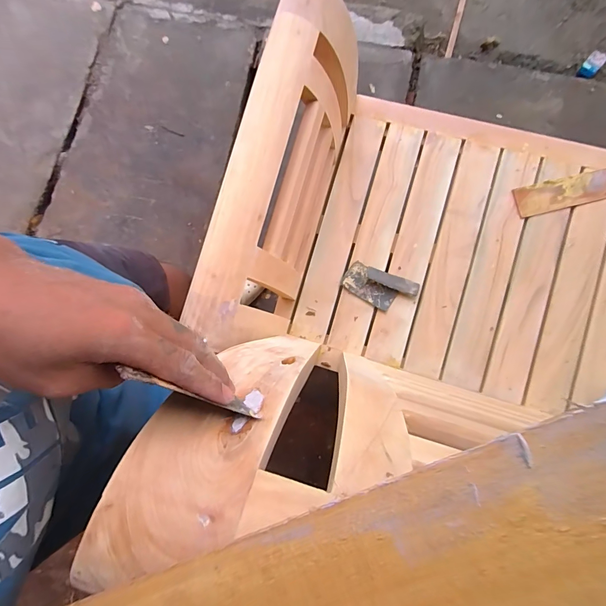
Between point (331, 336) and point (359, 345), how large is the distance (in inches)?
2.48

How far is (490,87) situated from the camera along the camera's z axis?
1.197 metres

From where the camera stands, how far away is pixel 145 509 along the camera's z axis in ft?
0.631

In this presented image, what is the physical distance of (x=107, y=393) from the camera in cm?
32.2

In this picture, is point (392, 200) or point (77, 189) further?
point (77, 189)

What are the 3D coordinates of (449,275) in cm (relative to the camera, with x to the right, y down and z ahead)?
(31.1, -5.8, 74.0)

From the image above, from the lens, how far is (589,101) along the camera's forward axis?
1167mm

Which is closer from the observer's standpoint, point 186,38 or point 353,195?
point 353,195

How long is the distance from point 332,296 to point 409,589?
61.9 cm

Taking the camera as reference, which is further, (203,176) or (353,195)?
(203,176)

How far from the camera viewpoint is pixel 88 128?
1.295 metres

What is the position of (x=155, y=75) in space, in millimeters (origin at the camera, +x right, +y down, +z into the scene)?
(-550, -844, 1301)

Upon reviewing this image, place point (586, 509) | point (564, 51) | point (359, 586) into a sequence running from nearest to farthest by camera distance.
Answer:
point (586, 509), point (359, 586), point (564, 51)

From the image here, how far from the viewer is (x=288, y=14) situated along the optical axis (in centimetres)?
53.7

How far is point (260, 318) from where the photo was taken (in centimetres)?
56.5

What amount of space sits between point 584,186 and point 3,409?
0.972 meters

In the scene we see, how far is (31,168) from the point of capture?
1282 millimetres

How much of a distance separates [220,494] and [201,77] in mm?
1467

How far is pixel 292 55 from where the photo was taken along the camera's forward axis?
1.765 ft

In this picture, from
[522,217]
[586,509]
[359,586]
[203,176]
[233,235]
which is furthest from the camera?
[203,176]

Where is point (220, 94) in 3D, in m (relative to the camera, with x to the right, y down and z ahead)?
(-0.300, -0.759, 1.272)

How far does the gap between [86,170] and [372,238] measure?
112.7 centimetres

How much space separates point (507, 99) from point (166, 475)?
149.6 centimetres
